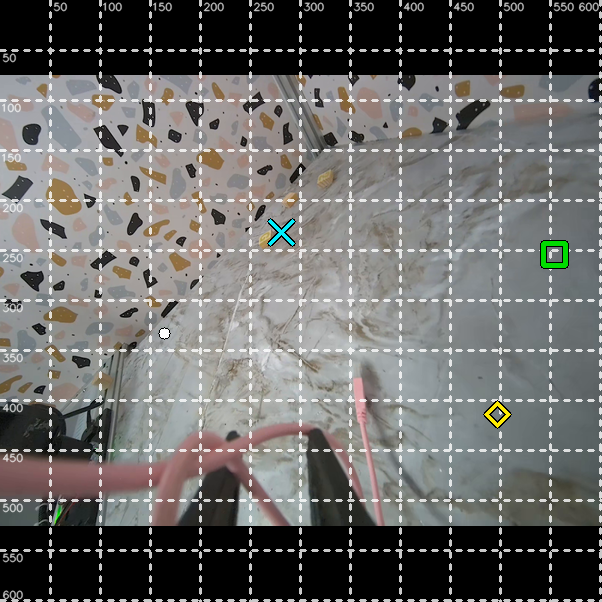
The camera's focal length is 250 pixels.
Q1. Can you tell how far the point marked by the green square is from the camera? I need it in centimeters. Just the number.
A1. 22.9

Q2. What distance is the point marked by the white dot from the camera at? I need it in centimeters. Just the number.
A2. 54.3

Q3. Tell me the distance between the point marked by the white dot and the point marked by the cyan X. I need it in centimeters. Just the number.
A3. 33.6

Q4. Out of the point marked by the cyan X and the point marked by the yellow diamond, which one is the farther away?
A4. point marked by the cyan X

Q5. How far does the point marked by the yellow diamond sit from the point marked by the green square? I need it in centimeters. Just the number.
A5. 13.6

